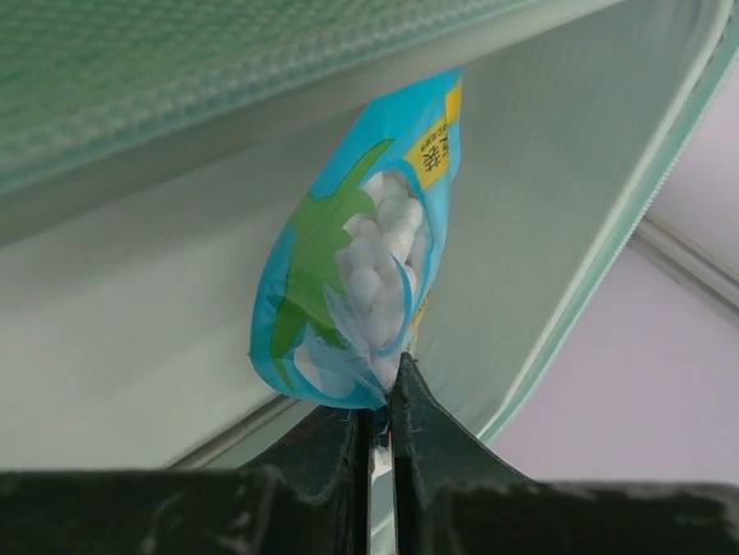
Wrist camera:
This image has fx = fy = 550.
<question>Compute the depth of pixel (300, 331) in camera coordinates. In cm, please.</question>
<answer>11.6 centimeters</answer>
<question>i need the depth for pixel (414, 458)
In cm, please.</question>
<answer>7.8 centimeters</answer>
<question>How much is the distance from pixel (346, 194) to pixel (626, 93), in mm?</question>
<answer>74 millimeters</answer>
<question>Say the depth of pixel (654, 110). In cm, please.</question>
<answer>12.7 centimeters</answer>
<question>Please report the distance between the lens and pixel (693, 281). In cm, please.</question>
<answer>53.6 centimeters</answer>
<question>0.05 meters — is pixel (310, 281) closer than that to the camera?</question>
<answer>no</answer>
